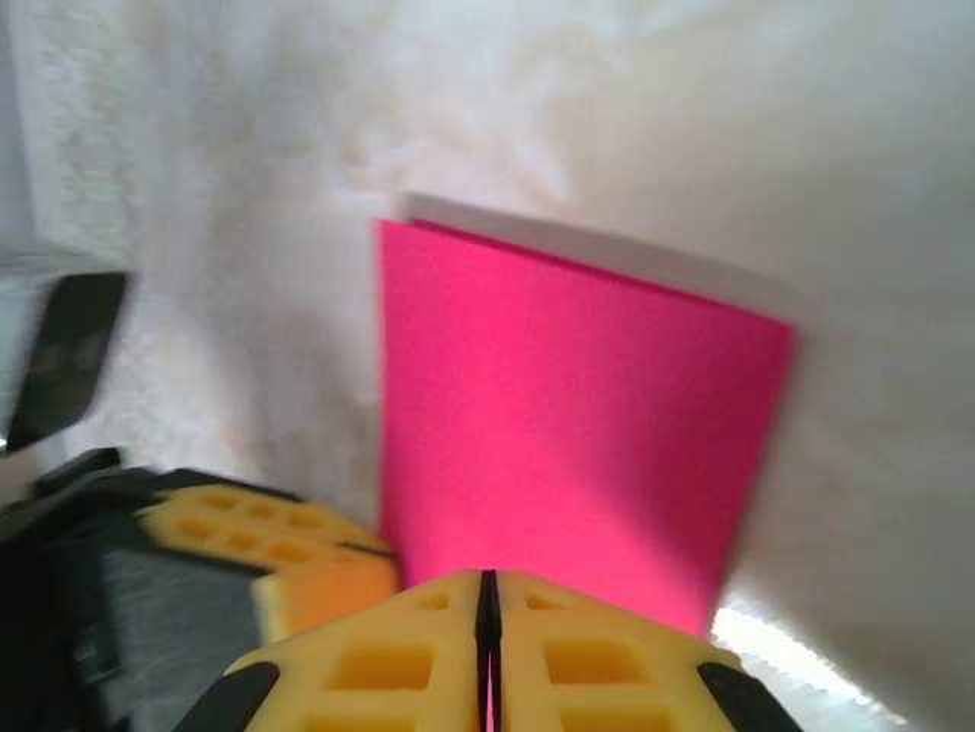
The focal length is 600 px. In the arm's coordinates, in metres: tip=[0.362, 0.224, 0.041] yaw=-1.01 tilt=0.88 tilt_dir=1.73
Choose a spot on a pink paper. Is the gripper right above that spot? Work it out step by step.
Pink paper: pixel (576, 412)
Going straight down, the gripper lands at: (605, 545)
Error right in the picture ≈ -0.007 m
Error up in the picture ≈ 0.025 m
Picture right, in the arm's axes = (cos(yaw), sin(yaw)) = (cos(-1.01), sin(-1.01)) = (0.532, -0.847)
Picture up, in the arm's axes = (-sin(yaw), cos(yaw)) = (0.847, 0.532)
Move = error right * picture right + error up * picture up = -0.007 * (0.532, -0.847) + 0.025 * (0.847, 0.532) = (0.017, 0.019) m
Goal = tip + move = (0.362, 0.224) + (0.017, 0.019) = (0.379, 0.243) m
Length of the move = sqrt(0.017^2 + 0.019^2) = 0.025 m
Lined up (within 0.02 m)? 0.025 >= 0.02, so no
